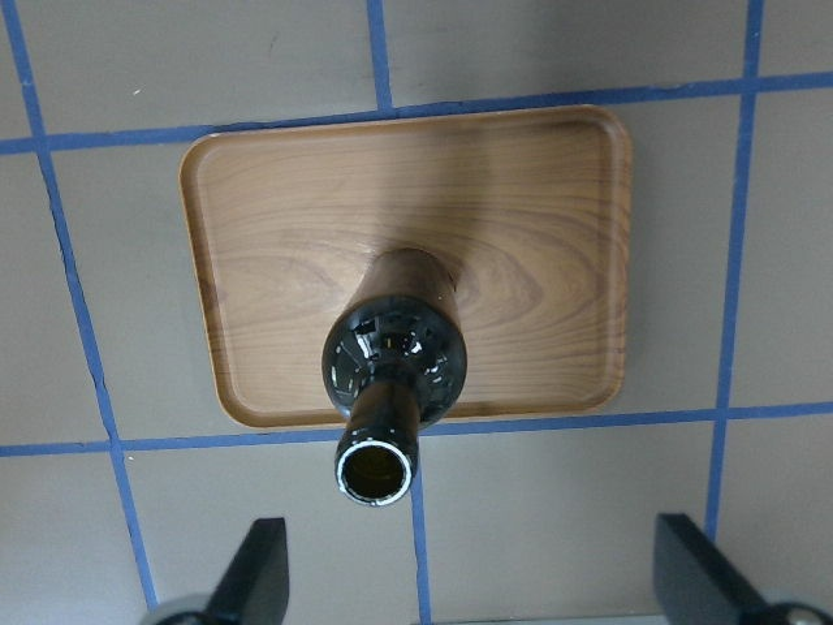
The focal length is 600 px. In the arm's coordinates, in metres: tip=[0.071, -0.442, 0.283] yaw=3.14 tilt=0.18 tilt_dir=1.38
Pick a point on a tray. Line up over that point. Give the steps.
Tray: at (516, 195)
Going straight down, the gripper lands at: (455, 361)
Gap right in the image ~ 0.046 m
Gap up in the image ~ 0.061 m
Image right, in the arm's axes = (cos(yaw), sin(yaw)) = (cos(3.14), sin(3.14)) = (-1.000, 0.002)
Image up, in the arm's axes = (-sin(yaw), cos(yaw)) = (-0.002, -1.000)
Move = gap right * image right + gap up * image up = 0.046 * (-1.000, 0.002) + 0.061 * (-0.002, -1.000) = (-0.046, -0.061) m
Target = tip + move = (0.071, -0.442) + (-0.046, -0.061) = (0.025, -0.503) m
Distance to move = sqrt((-0.046)**2 + (-0.061)**2) = 0.076 m
Lined up to begin with (within 0.02 m)? 0.076 >= 0.02, so no
